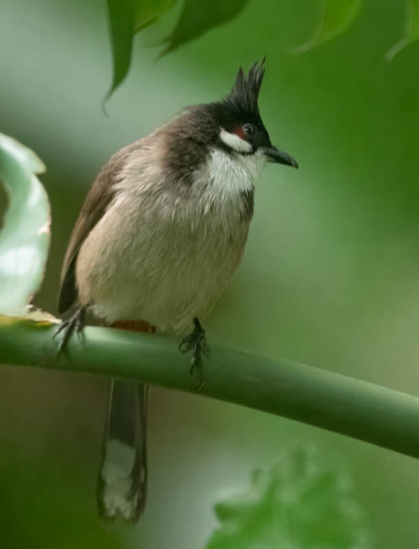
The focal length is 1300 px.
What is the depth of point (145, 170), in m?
0.546
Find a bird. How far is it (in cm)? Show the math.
Location: (164, 254)
Edge pixels: (103, 519), (240, 69)
Size in pixels = sqrt((240 - 103)^2 + (519 - 69)^2) = 470 px
Actual size: about 19.5 cm
Distance = focal length * actual size / size in pixels = 1300 * 19.5 / 470 = 53.9 cm
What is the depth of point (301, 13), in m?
0.413
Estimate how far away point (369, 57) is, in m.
0.427
